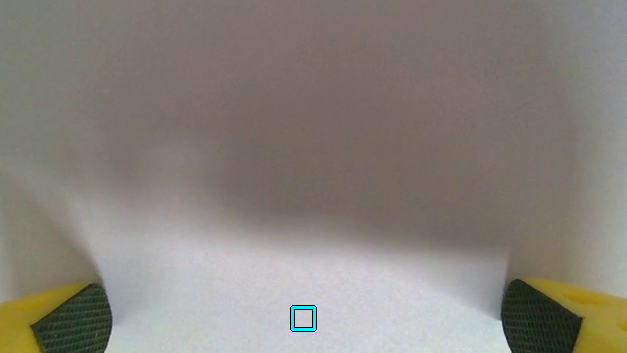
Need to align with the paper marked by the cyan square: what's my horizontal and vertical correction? 0.000 m to the left, then 0.007 m down
